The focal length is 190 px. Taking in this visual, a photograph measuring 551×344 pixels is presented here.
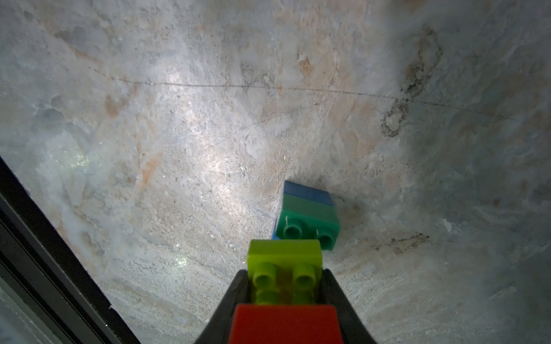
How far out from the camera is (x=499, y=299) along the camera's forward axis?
159 mm

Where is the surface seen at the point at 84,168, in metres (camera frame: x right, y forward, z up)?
(-0.134, 0.133, 0.001)

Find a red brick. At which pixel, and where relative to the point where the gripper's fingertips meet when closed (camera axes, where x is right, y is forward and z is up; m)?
(284, 324), offset (0.001, -0.040, 0.010)

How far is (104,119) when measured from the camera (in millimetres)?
122

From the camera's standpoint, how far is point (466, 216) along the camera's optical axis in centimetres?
13.6

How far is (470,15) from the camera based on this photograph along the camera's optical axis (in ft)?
0.33

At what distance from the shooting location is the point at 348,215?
0.455 feet

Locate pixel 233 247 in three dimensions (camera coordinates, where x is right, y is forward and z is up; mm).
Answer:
(-35, 151, -57)

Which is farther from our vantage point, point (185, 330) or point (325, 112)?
point (185, 330)

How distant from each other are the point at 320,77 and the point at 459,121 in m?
0.09

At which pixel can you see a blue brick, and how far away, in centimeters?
[308,192], 12.6 centimeters

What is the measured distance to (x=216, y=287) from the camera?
0.17 m

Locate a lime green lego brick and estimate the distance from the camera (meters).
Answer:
(284,253), 0.079 meters

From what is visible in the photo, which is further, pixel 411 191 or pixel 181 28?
pixel 411 191

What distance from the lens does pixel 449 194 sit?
131mm

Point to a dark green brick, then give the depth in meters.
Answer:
(308, 219), 0.105 meters

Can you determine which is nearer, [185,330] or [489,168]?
[489,168]

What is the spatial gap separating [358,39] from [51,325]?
1.101ft

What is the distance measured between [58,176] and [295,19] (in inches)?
7.25

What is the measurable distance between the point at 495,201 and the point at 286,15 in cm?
17.5

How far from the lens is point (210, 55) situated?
0.11m
